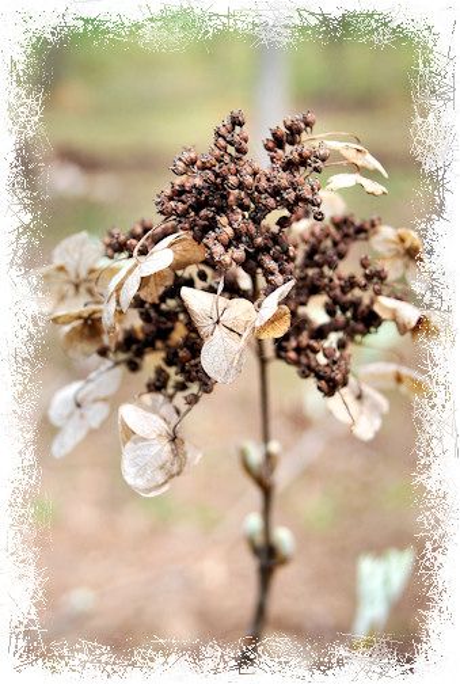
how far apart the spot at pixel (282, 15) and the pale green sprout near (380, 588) Approx. 29.2 cm
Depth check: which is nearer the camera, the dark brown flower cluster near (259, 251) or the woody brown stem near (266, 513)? The dark brown flower cluster
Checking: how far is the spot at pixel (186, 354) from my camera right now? Approx. 48.3 cm
